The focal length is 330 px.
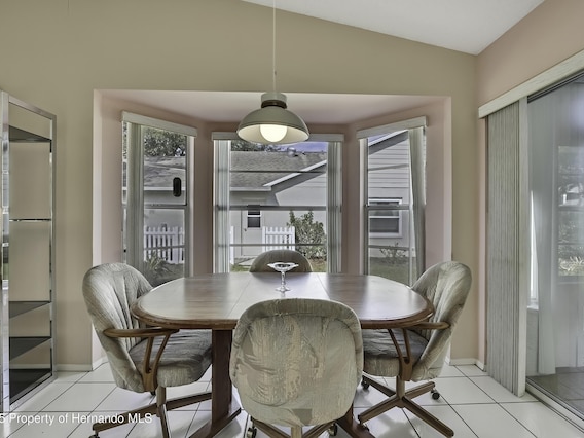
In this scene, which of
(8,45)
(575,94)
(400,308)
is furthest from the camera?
(8,45)

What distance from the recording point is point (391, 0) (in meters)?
2.44

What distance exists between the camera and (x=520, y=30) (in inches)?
93.6

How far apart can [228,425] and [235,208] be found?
2.25 m

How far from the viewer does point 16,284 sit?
9.34 feet

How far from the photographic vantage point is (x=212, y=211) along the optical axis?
3.72 meters

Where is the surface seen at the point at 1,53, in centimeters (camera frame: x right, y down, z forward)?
(-242, -138, 280)

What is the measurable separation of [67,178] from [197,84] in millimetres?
1359

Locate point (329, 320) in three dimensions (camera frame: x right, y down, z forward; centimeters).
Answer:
(15, 40, 131)

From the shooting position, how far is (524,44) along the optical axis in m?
2.34

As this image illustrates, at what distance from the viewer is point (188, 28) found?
2854 millimetres

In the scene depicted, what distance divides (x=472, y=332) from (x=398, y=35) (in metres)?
2.71

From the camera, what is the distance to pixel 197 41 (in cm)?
286

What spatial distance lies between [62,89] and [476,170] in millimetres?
3633

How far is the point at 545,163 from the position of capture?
2.34 metres

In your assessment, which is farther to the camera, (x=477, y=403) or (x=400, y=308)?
(x=477, y=403)

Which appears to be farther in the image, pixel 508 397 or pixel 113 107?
pixel 113 107

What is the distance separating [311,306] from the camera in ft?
4.21

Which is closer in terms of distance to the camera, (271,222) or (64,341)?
(64,341)

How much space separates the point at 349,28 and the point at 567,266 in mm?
2508

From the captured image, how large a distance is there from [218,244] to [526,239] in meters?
2.85

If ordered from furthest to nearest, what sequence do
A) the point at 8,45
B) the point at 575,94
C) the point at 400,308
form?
1. the point at 8,45
2. the point at 575,94
3. the point at 400,308

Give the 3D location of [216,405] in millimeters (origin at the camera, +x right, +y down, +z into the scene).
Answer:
(-453, 1119, 1997)
